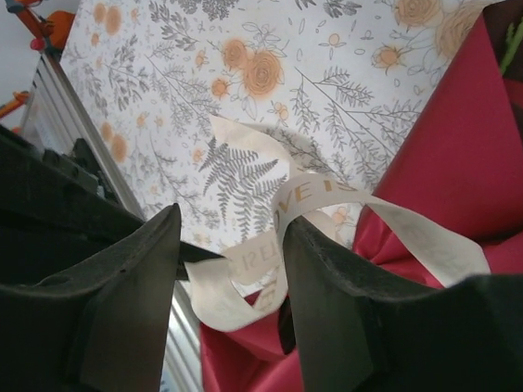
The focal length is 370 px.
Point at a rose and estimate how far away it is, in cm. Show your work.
Location: (419, 7)
Edges: (396, 6), (441, 6)
Apparent span = 441 − 396 = 45 px
True span ≈ 3.0 cm
Distance = focal length × true span / apparent span = 370 × 3.0 / 45 = 24.7 cm
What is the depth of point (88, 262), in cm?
8.8
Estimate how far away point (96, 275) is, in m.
0.078
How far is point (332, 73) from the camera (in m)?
0.305
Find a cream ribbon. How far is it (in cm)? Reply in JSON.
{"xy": [452, 257], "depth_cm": 15.0}
